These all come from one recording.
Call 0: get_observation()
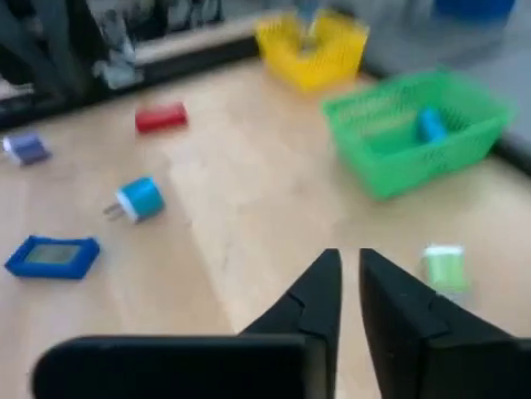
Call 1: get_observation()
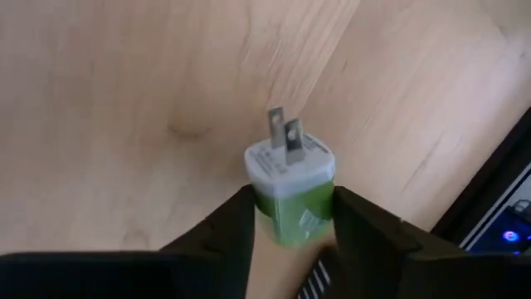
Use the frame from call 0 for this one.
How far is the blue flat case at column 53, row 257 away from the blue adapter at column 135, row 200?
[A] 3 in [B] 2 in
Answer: [A] 3 in
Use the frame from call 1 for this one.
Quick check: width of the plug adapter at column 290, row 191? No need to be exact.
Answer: 1 in
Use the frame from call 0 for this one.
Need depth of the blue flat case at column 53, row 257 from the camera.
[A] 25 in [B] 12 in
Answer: [B] 12 in
